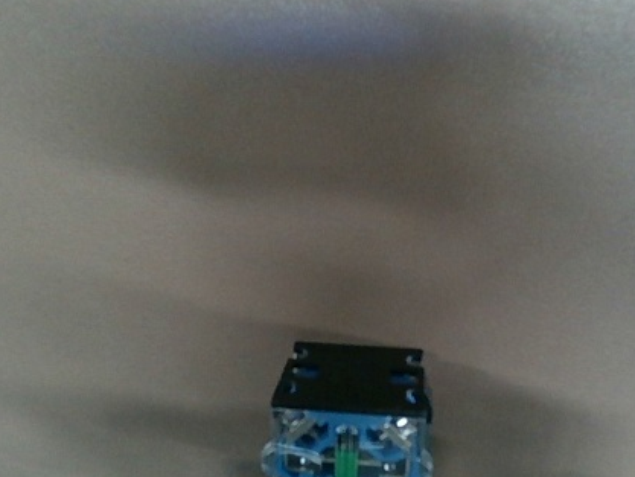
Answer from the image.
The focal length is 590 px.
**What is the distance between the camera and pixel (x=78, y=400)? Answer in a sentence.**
In camera coordinates, pixel (x=78, y=400) has a depth of 159 mm.

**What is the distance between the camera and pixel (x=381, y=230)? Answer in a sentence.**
In camera coordinates, pixel (x=381, y=230) has a depth of 131 mm.

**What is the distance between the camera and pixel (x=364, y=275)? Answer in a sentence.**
In camera coordinates, pixel (x=364, y=275) has a depth of 135 mm.

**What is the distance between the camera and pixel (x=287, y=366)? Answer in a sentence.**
In camera coordinates, pixel (x=287, y=366) has a depth of 136 mm.

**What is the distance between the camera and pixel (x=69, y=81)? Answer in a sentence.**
In camera coordinates, pixel (x=69, y=81) has a depth of 130 mm.

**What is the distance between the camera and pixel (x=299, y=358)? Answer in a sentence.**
In camera coordinates, pixel (x=299, y=358) has a depth of 138 mm.

